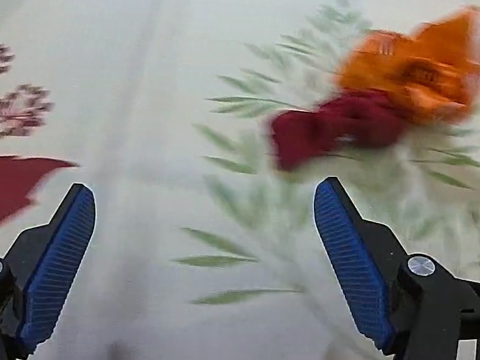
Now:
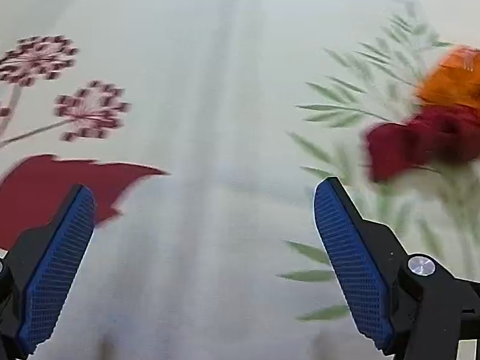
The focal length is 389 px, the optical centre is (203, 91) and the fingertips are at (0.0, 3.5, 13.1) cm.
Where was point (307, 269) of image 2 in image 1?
[204, 254]
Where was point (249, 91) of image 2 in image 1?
[163, 87]
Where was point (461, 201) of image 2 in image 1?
[378, 187]
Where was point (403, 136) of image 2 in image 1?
[308, 123]
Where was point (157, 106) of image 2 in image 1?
[77, 104]
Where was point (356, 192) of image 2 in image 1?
[262, 180]
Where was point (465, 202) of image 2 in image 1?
[383, 188]
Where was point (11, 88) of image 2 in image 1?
out of view
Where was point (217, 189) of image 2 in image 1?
[124, 179]
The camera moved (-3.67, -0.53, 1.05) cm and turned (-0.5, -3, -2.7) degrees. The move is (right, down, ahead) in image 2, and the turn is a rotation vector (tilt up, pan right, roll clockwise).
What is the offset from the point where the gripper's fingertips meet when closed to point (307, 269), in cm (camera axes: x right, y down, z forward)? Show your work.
In image 1: (204, 254)
Lens distortion: too large to triangulate
Depth by eye ≈ 13.9 cm
Right of the camera ≈ 4.2 cm
Down from the camera ≈ 7.1 cm
From the fingertips = (right, down, depth) - fingertips = (4.2, 7.1, 13.9) - (0.0, 3.5, 13.1) = (4.2, 3.6, 0.8) cm
If I closed now, would that point be between the fingertips? no
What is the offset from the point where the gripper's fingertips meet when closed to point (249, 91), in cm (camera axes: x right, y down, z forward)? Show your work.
In image 1: (163, 87)
Lens distortion: small
Corrected for the turn = (163, 87) rotated by (0.5, 3, 2.7) degrees = (184, 82)
Disparity in x = 184 - 249 = -65 px
Pixels from centre = 184 - 203 = -19 px
Depth = (focal length * move right - pixels from centre * move ahead) / disparity = (389 * (-3.67) - (-19) * 1.05) / (-65) = (-1427.63 - (-19.95)) / (-65) = -1407.68 / (-65) = 21.7 cm
Right of the camera = (x - centre x) * depth / focal length = (249 - 203) * 21.7 / 389 = 2.6 cm
Down from the camera = (y - centre y) * depth / focal length = (91 - 91) * 21.7 / 389 = 0.0 cm
From the fingertips = (right, down, depth) - fingertips = (2.6, 0.0, 21.7) - (0.0, 3.5, 13.1) = (2.6, -3.5, 8.6) cm
If I closed now, would that point be between the fingertips? no
